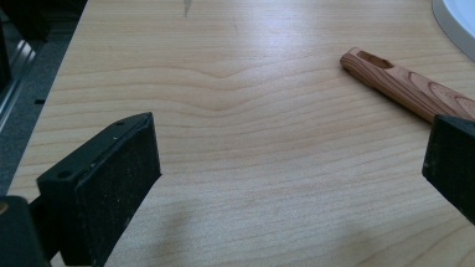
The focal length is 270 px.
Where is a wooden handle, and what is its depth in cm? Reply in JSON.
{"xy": [421, 95], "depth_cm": 14.1}
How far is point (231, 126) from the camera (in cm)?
13.5
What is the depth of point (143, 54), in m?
0.164
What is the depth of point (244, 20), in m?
0.194
